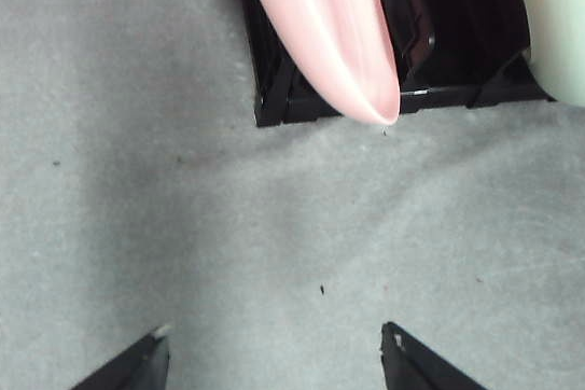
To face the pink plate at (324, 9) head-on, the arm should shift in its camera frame up.
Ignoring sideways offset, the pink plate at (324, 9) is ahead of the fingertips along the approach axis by 12cm.
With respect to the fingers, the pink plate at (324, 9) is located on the right.
